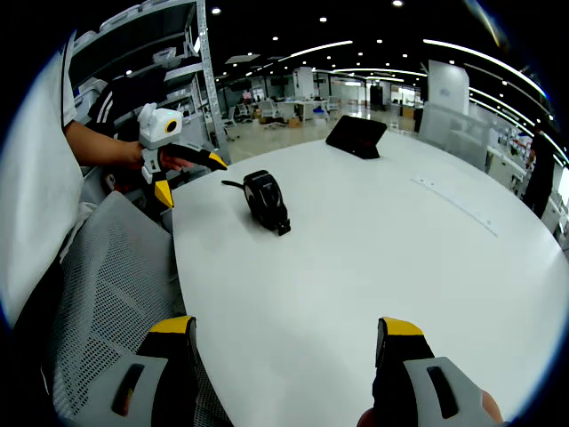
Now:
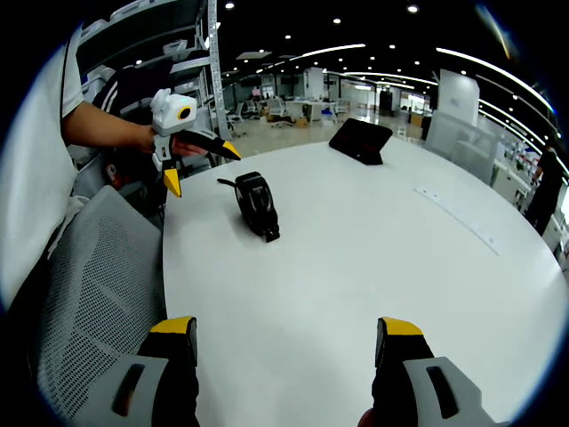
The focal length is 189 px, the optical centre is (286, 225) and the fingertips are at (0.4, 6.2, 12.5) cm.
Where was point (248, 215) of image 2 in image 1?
[258, 212]
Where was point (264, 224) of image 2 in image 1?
[275, 219]
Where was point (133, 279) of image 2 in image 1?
[147, 282]
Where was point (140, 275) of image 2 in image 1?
[153, 277]
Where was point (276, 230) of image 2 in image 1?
[287, 223]
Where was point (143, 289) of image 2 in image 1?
[158, 291]
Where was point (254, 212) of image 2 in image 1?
[265, 207]
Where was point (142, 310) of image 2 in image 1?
[158, 312]
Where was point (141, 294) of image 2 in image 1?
[156, 296]
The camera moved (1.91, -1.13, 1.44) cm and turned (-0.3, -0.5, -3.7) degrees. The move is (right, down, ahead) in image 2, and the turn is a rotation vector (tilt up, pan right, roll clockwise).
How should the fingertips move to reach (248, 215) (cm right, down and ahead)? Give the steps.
In image 1: (258, 212)
Lens distortion: small
Corrected for the turn = (258, 212) rotated by (0.3, 0.5, 3.7) degrees = (261, 209)
Shift in x = 261 − 248 = 13 px
Pixels from centre = 261 − 286 = -25 px
Depth = (focal length × move right − pixels from centre × move ahead) / shift = (189 × 1.91 − (-25) × 1.44) / 13 = (360.99 − (-36)) / 13 = 396.99 / 13 = 30.5 cm
Right of the camera ≈ -6.3 cm
Down from the camera ≈ -1.7 cm
Offset = (right, down, depth) − fingertips = (-6.3, -1.7, 30.5) − (0.4, 6.2, 12.5) = (-6.7, -7.9, 18.0) cm
Between the fingers? no
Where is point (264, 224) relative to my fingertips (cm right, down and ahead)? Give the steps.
In image 1: (275, 219)
Lens distortion: small
Corrected for the turn = (275, 219) rotated by (0.3, 0.5, 3.7) degrees = (277, 217)
Shift in x = 277 − 264 = 13 px
Pixels from centre = 277 − 286 = -9 px
Depth = (focal length × move right − pixels from centre × move ahead) / shift = (189 × 1.91 − (-9) × 1.44) / 13 = (360.99 − (-12.96)) / 13 = 373.95 / 13 = 28.8 cm
Right of the camera ≈ -3.5 cm
Down from the camera ≈ -0.2 cm
Offset = (right, down, depth) − fingertips = (-3.5, -0.2, 28.8) − (0.4, 6.2, 12.5) = (-3.9, -6.4, 16.3) cm
Between the fingers? no
